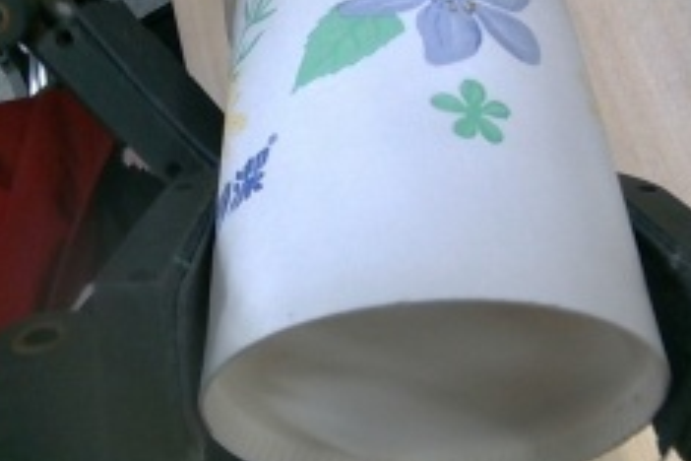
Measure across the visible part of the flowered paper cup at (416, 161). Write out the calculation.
True span ≈ 4.2 cm
Opposite edges: (225, 161), (609, 161)
Span in pixels = 609 - 225 = 384 px
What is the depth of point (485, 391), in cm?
6.7
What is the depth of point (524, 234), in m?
0.055
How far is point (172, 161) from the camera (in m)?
0.109
